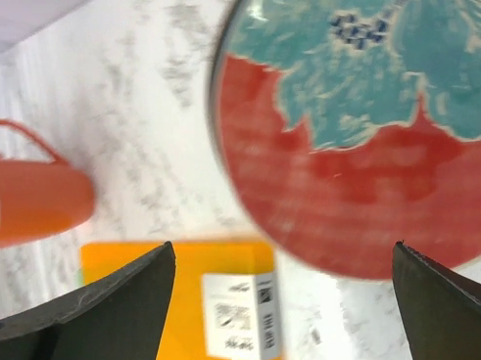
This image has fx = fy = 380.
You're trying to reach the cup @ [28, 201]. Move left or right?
left
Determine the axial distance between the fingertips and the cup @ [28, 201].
136 mm
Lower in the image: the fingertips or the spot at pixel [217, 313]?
the spot at pixel [217, 313]
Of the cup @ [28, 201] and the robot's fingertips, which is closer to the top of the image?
the cup @ [28, 201]
